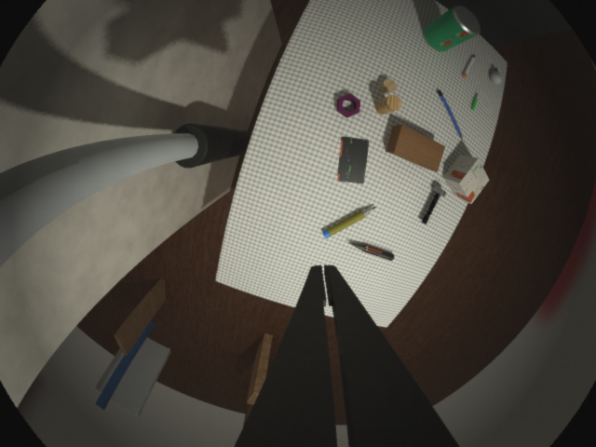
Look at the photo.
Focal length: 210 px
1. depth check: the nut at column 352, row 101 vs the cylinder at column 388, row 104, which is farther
nut
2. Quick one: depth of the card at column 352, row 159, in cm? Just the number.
37.1
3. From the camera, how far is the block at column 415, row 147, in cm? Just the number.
31.7
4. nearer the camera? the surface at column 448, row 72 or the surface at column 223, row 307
surface at column 448, row 72
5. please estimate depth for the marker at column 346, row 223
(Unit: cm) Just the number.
40.3
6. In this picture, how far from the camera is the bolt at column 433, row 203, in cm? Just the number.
37.6
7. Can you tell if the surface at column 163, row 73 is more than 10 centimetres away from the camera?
Yes
